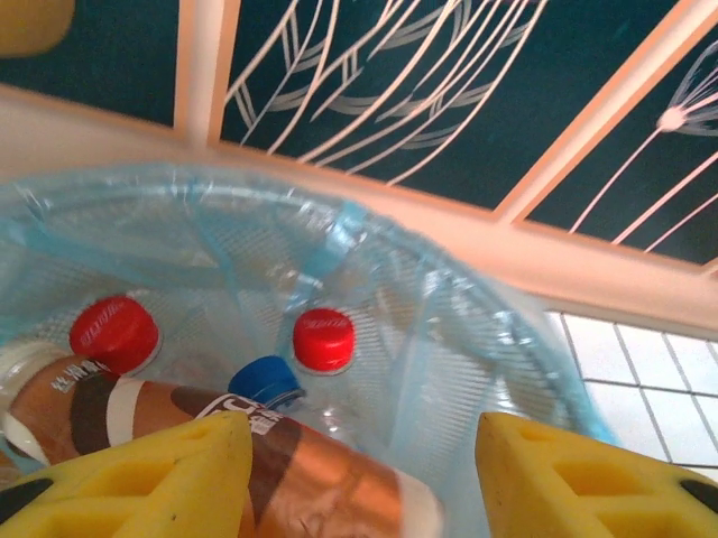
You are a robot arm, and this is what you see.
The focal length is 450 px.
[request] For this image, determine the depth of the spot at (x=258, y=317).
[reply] 21.6 cm.
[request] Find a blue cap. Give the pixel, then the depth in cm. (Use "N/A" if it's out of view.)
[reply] (x=266, y=382), 19.6 cm
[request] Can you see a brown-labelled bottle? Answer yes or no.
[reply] Yes.
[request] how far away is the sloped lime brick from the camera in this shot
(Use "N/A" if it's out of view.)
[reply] N/A
